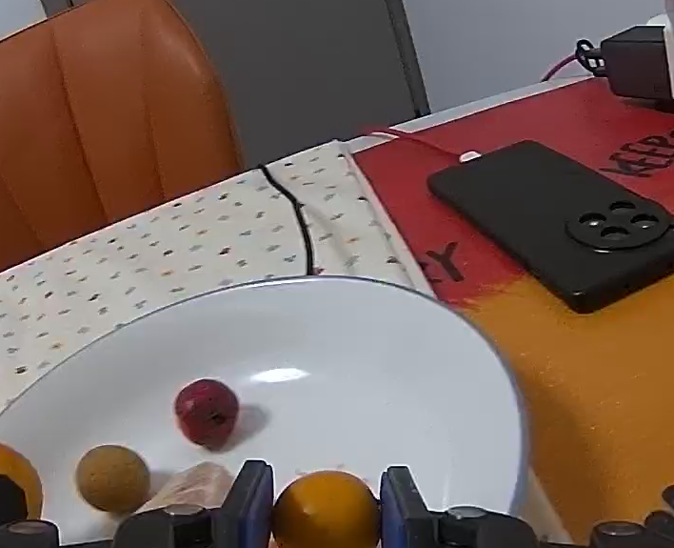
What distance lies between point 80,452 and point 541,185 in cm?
26.7

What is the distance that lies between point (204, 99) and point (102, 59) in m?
0.192

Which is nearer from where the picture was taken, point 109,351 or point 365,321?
point 365,321

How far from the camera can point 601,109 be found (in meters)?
0.473

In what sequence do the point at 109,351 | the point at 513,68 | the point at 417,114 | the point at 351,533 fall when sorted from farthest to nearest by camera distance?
the point at 417,114 > the point at 513,68 > the point at 109,351 > the point at 351,533

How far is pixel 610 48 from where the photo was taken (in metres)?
0.446

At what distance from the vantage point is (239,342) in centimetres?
29.0

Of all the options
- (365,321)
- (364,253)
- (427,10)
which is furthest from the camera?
(427,10)

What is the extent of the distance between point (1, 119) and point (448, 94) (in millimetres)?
1189

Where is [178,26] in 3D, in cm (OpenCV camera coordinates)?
(-21.1, -33.3, 89.5)

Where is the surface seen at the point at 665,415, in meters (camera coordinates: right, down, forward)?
(0.115, 0.048, 0.225)

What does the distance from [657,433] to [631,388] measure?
0.026 meters

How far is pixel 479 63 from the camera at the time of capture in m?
1.512

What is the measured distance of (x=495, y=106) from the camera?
53.2 cm

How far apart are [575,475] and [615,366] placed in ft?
0.185

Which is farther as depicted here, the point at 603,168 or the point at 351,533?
the point at 603,168

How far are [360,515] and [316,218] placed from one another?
323mm

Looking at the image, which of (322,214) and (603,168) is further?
(322,214)

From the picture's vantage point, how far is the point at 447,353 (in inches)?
9.12

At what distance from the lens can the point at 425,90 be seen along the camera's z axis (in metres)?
1.997

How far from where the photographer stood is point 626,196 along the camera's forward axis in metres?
0.333

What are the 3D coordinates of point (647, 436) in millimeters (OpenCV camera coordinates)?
(106, 54, 220)

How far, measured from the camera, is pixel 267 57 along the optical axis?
6.110 ft
